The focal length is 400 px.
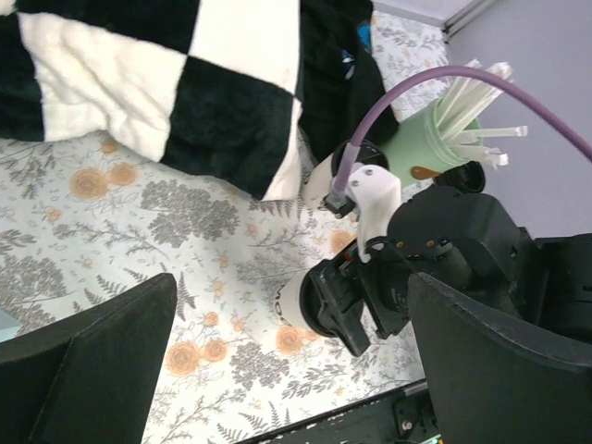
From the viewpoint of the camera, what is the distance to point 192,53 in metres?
0.41

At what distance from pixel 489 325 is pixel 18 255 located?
483 mm

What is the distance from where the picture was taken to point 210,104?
441 mm

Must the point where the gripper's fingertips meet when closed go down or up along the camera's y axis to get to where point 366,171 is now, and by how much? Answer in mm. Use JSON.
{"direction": "up", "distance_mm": 64}

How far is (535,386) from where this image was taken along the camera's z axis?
0.07m

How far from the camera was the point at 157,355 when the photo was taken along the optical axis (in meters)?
0.13

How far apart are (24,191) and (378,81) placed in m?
0.51

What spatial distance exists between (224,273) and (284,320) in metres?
0.11

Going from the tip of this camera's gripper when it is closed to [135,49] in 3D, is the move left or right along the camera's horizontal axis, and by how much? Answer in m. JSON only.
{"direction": "left", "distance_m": 0.152}

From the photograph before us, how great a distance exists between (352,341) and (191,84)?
0.31 metres

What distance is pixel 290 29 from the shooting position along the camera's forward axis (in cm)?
48.8

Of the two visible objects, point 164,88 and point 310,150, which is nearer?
point 164,88

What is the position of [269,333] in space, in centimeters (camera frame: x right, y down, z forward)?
(-3.6, 15.3, 54.5)

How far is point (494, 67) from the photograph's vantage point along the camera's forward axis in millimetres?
539

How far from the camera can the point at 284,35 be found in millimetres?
479

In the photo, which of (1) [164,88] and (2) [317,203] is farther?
(2) [317,203]

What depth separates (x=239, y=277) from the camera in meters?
0.54

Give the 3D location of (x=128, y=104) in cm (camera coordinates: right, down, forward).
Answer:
(-18.0, -12.5, 42.7)

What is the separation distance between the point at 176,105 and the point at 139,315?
36.3cm

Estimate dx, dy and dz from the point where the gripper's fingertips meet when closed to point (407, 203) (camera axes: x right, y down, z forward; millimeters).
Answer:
(77, -33, 123)

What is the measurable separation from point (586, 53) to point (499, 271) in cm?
71.4

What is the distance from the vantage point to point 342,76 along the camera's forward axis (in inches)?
24.37

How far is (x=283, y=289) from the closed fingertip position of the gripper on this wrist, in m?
0.39

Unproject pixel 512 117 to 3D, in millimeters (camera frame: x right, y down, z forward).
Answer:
(462, -224, 839)

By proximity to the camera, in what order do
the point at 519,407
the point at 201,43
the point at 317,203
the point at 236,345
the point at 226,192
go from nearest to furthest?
the point at 519,407 < the point at 201,43 < the point at 236,345 < the point at 226,192 < the point at 317,203

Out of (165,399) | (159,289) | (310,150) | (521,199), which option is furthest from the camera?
(521,199)

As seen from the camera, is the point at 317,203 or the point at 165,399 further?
the point at 317,203
